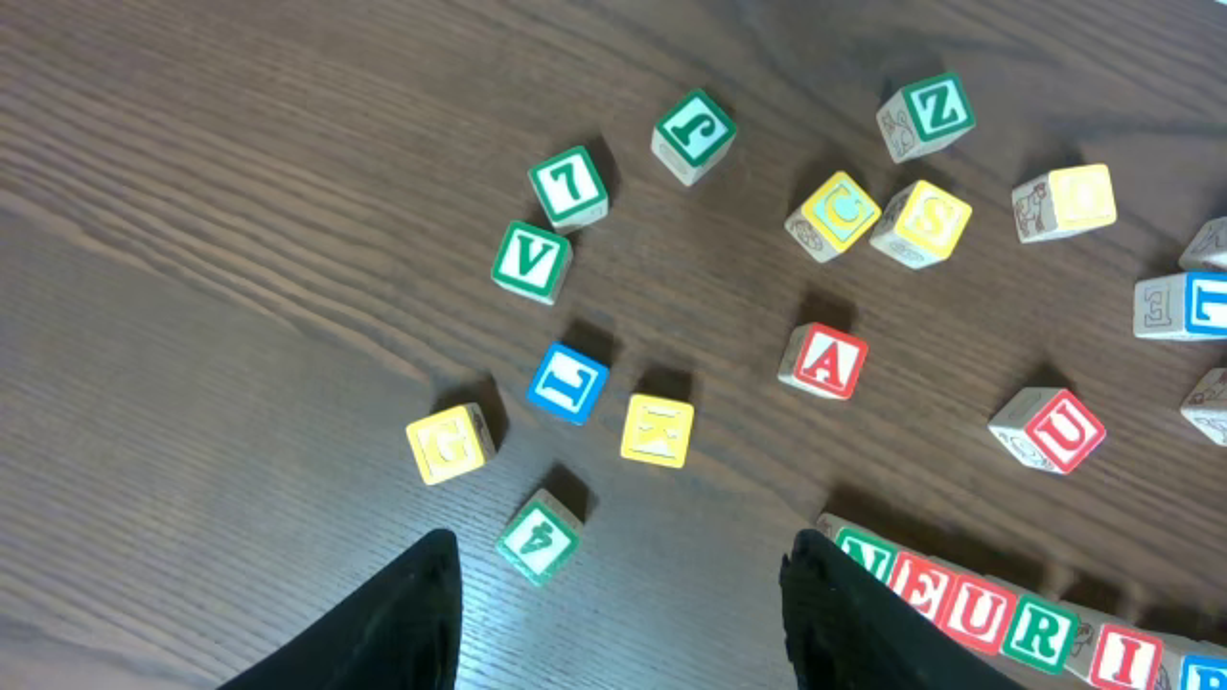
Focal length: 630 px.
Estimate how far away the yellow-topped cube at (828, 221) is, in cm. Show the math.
Physical size ≈ 3.7 cm
Edges: (803, 245), (863, 191)
Apparent size = √((863 − 803)² + (245 − 191)²) = 81 px
Depth = focal length × physical size ÷ apparent size = 630 × 3.7 ÷ 81 = 28.8 cm
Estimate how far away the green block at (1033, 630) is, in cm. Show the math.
Physical size ≈ 2.9 cm
Edges: (1012, 622), (1071, 646)
Apparent size = √((1071 − 1012)² + (646 − 622)²) = 64 px
Depth = focal length × physical size ÷ apparent size = 630 × 2.9 ÷ 64 = 28.5 cm
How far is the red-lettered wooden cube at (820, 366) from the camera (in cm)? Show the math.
Physical size ≈ 3.1 cm
Edges: (813, 391), (833, 329)
Apparent size = √((833 − 813)² + (391 − 329)²) = 65 px
Depth = focal length × physical size ÷ apparent size = 630 × 3.1 ÷ 65 = 30.0 cm
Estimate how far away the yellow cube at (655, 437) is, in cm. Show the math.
Physical size ≈ 3.0 cm
Edges: (650, 463), (663, 399)
Apparent size = √((663 − 650)² + (463 − 399)²) = 65 px
Depth = focal length × physical size ÷ apparent size = 630 × 3.0 ÷ 65 = 29.1 cm
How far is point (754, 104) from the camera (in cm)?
33.3
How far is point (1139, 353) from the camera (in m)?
0.326
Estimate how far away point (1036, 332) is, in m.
0.327
